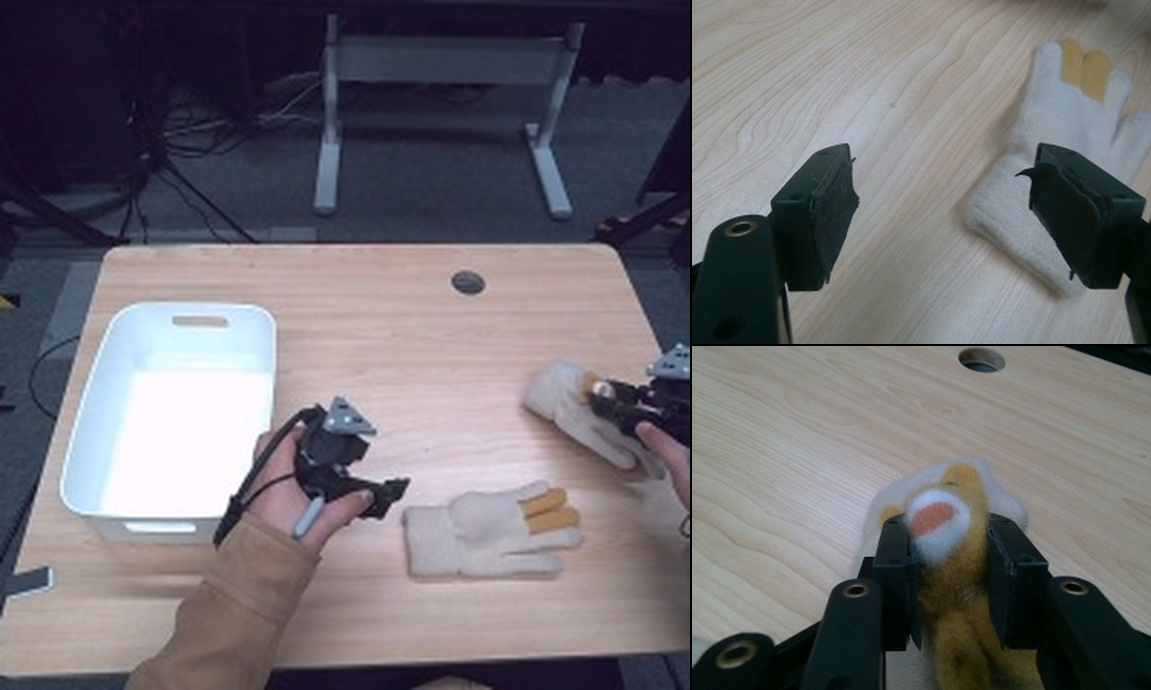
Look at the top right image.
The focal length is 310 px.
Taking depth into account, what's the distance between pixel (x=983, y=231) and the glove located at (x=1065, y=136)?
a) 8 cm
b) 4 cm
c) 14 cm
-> a
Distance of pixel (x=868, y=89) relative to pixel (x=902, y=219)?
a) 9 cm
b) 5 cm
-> a
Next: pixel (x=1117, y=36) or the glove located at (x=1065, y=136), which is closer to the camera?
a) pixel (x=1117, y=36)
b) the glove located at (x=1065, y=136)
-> b
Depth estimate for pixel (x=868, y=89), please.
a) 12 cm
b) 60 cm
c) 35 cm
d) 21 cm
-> d
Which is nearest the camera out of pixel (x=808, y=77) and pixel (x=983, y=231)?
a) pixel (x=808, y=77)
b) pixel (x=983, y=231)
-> b
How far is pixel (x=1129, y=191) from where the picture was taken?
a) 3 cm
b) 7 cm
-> b
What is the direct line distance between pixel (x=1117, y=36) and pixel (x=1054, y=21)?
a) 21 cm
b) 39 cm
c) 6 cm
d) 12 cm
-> c
